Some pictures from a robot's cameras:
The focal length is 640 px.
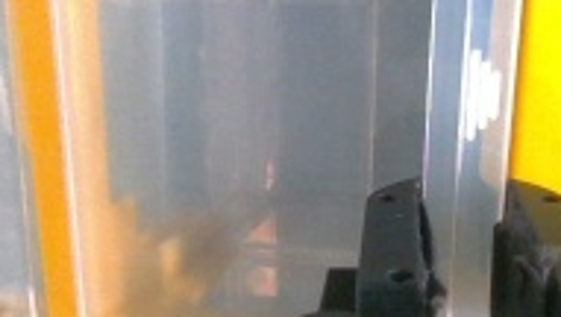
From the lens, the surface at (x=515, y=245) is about 0.082 metres away.
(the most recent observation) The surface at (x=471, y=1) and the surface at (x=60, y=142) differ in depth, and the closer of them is the surface at (x=471, y=1).
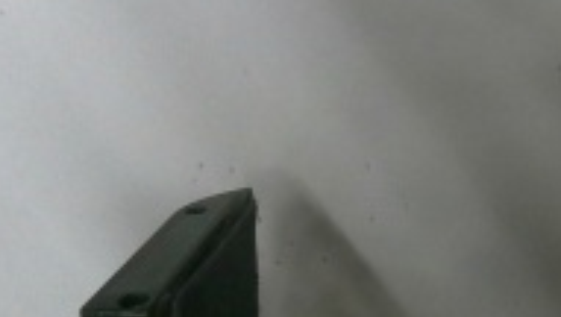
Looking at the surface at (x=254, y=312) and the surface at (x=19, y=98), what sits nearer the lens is the surface at (x=254, y=312).
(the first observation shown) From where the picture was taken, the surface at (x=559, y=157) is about 0.097 metres away.
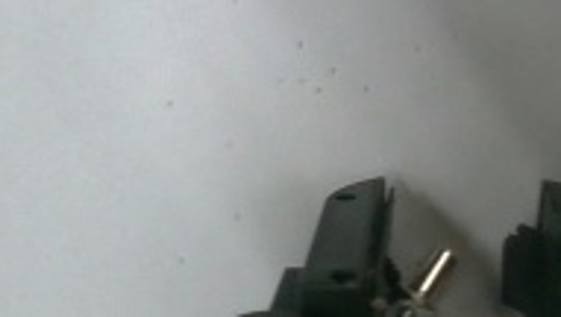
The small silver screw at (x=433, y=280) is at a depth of 0.107 metres.
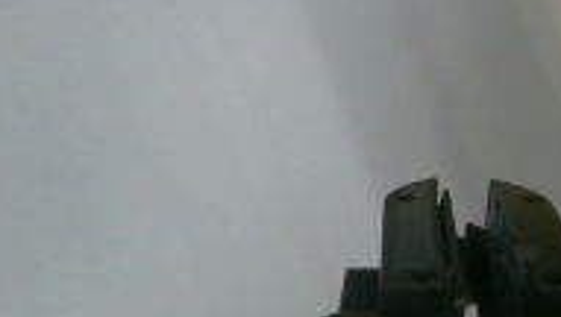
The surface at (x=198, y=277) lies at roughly 0.293 metres from the camera.
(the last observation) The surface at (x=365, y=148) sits 0.294 metres from the camera.
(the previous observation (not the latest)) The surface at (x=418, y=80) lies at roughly 0.108 metres from the camera.
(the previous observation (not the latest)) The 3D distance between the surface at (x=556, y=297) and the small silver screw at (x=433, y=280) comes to 0.032 metres.
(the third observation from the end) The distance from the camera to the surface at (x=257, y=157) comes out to 0.117 metres.
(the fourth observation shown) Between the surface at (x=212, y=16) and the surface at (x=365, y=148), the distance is 0.092 metres.
